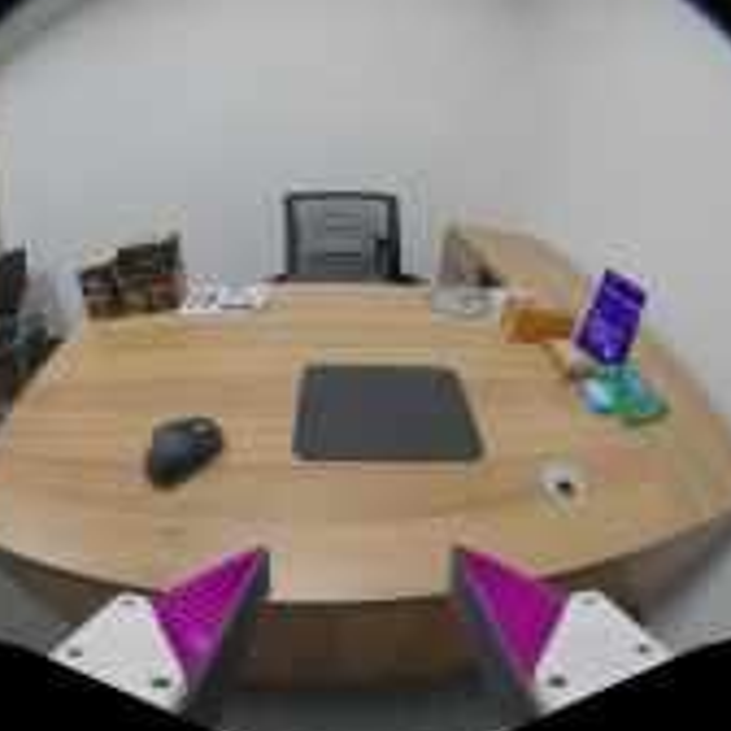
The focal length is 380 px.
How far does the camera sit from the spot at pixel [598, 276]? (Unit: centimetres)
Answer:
Maybe 127.5 centimetres.
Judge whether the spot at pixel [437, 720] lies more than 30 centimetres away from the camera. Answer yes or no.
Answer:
yes
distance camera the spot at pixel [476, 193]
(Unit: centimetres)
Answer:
The camera is 181.9 centimetres from the spot at pixel [476, 193].
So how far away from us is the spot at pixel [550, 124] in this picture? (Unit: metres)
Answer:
I'd estimate 1.425 metres.
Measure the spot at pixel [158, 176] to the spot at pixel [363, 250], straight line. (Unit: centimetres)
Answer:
My estimate is 128.5 centimetres.
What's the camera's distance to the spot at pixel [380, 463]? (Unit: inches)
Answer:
Around 18.5 inches.
